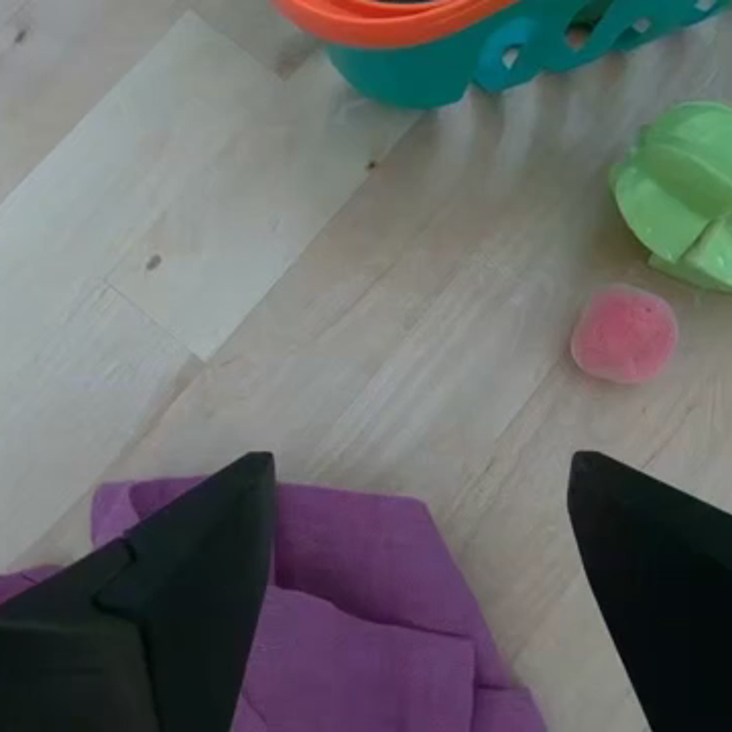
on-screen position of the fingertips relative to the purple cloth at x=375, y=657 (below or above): above
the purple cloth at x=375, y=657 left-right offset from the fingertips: left by 0.9 cm
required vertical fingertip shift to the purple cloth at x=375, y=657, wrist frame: down by 8.2 cm
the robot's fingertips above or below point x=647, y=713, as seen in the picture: above
